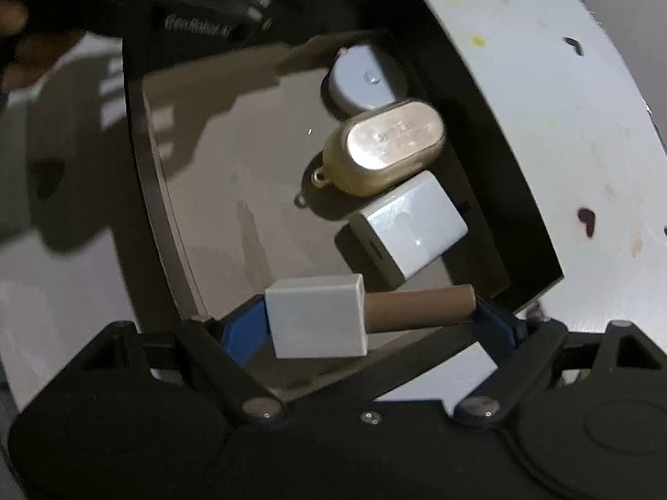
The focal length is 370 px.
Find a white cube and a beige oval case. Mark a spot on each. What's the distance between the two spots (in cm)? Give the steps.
White cube: at (410, 228), depth ≈ 20.0 cm
Beige oval case: at (391, 146), depth ≈ 19.6 cm
Difference across the image ≈ 4.5 cm
Depth difference = 20.0 - 19.6 = 0.4 cm
Straight-line distance = sqrt(difference across the image^2 + depth difference^2) = sqrt(4.5^2 + 0.4^2) = 4.5 cm
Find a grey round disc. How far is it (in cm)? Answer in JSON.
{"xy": [366, 79], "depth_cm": 23.0}
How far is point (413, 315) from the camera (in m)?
0.126
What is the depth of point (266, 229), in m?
0.201
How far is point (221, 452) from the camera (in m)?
0.043
